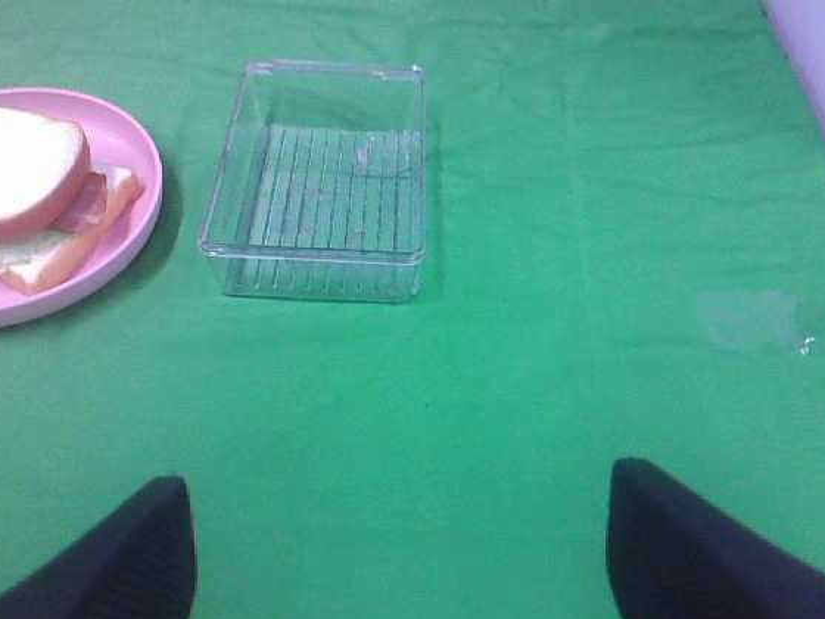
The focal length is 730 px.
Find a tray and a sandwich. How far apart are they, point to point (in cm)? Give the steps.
Tray: at (318, 177), depth ≈ 52.9 cm
Sandwich: at (8, 183), depth ≈ 43.9 cm
Offset in the image plane ≈ 17.6 cm
Depth offset = 52.9 - 43.9 = 9.0 cm
Distance = sqrt(offset in the image plane^2 + depth offset^2) = sqrt(17.6^2 + 9.0^2) = 19.8 cm
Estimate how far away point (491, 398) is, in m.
0.416
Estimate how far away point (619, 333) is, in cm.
44.9
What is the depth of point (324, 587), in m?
0.346
